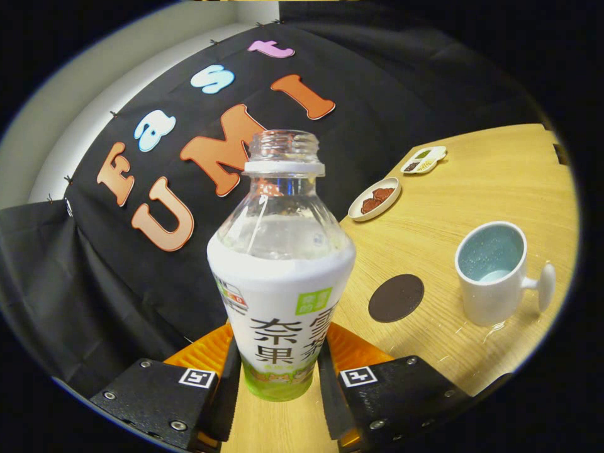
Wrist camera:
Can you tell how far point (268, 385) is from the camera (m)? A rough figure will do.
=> 0.10
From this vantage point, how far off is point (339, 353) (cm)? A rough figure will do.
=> 9
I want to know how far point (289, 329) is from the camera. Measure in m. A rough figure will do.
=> 0.07
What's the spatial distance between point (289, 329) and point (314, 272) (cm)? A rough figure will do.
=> 3
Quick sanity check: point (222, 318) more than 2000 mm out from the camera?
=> No.
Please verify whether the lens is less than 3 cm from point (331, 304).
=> No.
